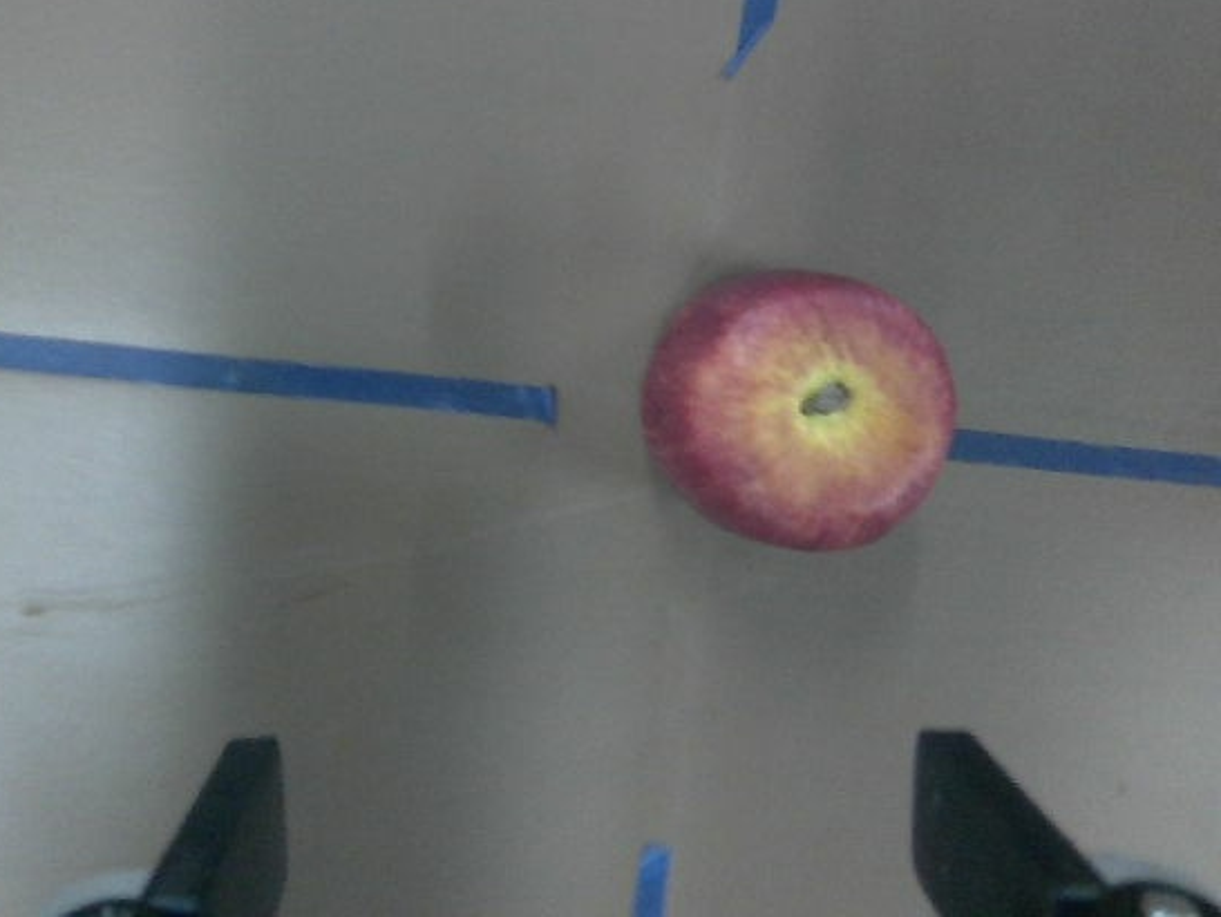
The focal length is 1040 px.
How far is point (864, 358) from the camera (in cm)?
24.6
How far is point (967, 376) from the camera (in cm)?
31.3
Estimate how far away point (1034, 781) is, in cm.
33.3
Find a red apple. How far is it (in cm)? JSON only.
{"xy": [801, 403], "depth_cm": 24.5}
